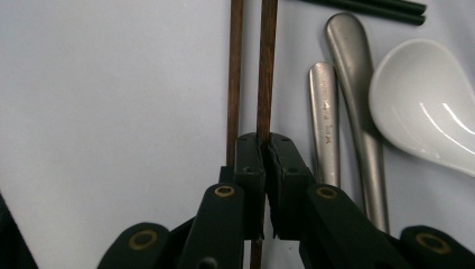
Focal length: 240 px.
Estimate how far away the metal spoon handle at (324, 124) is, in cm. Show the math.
True size ≈ 1.1 cm
Edge pixels: (314, 125), (338, 124)
Size in pixels = √((338 − 314)² + (125 − 124)²) = 24 px
Depth = focal length × true size / size in pixels = 240 × 1.1 / 24 = 11.0 cm
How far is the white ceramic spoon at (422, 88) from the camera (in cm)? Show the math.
True size ≈ 4.7 cm
Edge pixels: (422, 39), (422, 157)
Size in pixels = 157 − 39 = 118 px
Depth = focal length × true size / size in pixels = 240 × 4.7 / 118 = 9.6 cm
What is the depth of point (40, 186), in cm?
12.0
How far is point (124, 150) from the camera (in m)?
0.12
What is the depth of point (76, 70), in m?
0.12
